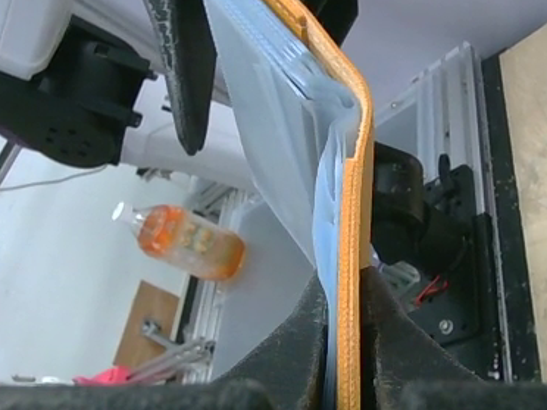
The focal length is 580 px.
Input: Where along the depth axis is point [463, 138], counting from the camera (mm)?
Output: approx. 646 millimetres
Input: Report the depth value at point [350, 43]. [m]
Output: approx. 0.764 metres
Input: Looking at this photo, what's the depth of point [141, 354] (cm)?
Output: approx. 295.5 centimetres
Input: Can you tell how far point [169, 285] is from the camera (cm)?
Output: approx. 312.9 centimetres
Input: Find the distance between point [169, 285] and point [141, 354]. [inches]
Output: approx. 14.9 inches
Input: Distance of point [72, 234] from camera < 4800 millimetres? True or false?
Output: true
